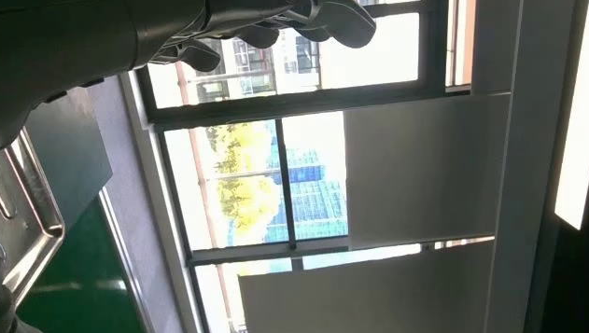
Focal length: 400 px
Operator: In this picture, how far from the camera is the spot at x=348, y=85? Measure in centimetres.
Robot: Estimated at 324.7 centimetres.
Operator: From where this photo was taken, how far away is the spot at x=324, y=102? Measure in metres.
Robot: I'd estimate 3.287 metres.
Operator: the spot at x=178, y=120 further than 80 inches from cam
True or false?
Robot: true
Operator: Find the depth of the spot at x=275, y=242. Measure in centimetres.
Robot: That's 393.3 centimetres.
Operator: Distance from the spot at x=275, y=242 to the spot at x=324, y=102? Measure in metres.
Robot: The distance is about 1.477 metres.
